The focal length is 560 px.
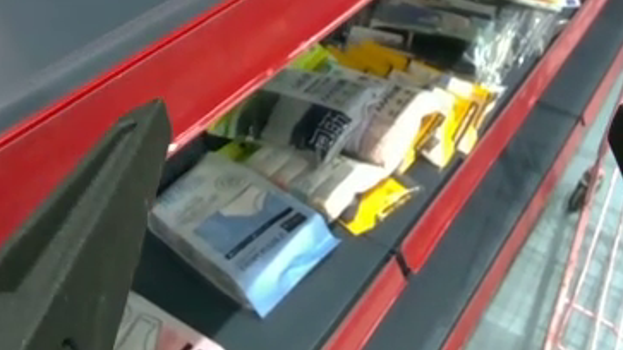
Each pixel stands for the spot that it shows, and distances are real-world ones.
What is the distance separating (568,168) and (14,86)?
1.385 m

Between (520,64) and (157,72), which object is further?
(520,64)

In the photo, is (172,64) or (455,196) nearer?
(172,64)

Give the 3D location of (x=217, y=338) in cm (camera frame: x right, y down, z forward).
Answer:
(-9.7, 17.0, 60.0)

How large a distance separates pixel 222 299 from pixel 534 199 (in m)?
0.780

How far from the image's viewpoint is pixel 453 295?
1010 mm

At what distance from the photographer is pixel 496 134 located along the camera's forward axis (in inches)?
31.13

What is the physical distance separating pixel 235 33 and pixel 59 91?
0.079m

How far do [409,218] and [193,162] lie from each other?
0.990 feet

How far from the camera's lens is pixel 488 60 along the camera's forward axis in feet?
2.685

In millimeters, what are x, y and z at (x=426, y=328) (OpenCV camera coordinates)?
(200, 267, 979)

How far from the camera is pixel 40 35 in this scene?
21.8 centimetres

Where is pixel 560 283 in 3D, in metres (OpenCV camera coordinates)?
(0.479, 0.211, 1.064)

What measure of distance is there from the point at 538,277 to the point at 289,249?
77.8cm

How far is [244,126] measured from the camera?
77.0 cm

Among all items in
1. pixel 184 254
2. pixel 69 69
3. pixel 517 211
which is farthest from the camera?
pixel 517 211

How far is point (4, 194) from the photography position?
0.190 meters

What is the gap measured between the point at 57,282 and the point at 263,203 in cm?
58.1

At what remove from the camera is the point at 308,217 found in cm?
64.1

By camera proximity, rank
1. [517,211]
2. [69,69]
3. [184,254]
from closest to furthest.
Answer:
[69,69], [184,254], [517,211]

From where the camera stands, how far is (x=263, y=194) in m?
0.673

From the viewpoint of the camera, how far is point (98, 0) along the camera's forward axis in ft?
0.769
